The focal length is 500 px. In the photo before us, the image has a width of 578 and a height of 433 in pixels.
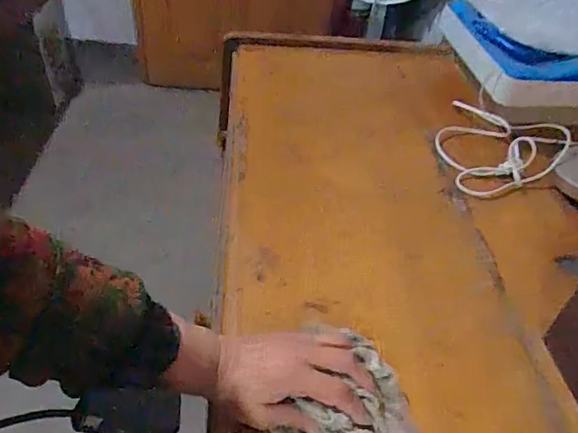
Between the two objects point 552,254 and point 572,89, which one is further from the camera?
point 572,89

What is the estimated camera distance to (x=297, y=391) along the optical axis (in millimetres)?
410

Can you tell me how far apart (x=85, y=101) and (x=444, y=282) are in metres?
1.778

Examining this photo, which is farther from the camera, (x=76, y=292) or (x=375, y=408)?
(x=375, y=408)

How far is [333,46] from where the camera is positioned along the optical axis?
0.959 metres

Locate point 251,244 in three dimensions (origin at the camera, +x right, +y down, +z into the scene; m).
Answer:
(-0.044, 0.033, 0.600)

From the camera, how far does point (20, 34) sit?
158.5 centimetres

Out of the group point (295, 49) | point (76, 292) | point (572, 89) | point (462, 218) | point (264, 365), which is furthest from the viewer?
point (295, 49)

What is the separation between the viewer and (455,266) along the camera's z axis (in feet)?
1.961

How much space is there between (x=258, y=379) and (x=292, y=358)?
0.033m

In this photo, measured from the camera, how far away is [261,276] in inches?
22.07

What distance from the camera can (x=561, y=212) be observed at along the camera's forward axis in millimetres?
658

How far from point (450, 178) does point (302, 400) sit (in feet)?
1.378

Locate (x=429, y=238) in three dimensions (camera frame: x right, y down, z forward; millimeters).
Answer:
(176, 28, 620)

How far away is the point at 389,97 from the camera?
948 mm

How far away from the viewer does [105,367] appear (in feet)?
1.203

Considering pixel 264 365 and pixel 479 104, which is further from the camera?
pixel 479 104

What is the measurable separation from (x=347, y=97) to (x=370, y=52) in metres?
0.098

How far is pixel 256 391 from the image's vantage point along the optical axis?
0.413 meters

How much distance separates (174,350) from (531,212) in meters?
0.497

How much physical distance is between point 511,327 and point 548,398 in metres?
0.083

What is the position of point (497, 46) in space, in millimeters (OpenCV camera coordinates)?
(338, -277, 788)

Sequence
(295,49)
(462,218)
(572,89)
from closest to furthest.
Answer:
(462,218) → (572,89) → (295,49)
